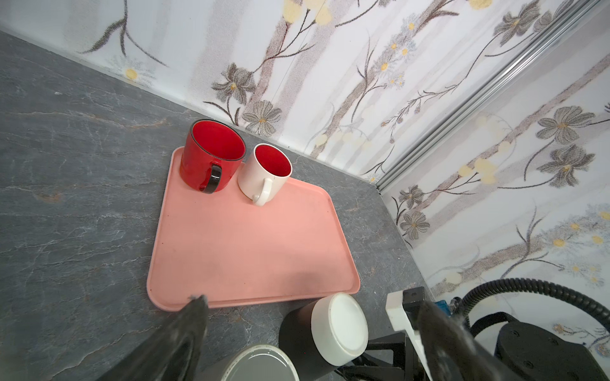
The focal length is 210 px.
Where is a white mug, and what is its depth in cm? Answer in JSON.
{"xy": [265, 172], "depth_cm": 37.7}
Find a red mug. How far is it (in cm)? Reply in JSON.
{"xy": [200, 162], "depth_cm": 32.2}
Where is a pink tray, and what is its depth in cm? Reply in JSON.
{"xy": [236, 251], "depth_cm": 34.2}
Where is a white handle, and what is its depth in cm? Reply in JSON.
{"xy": [263, 196], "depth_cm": 37.5}
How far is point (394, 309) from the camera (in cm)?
23.3
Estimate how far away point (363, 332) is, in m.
0.274
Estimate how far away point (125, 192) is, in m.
0.297
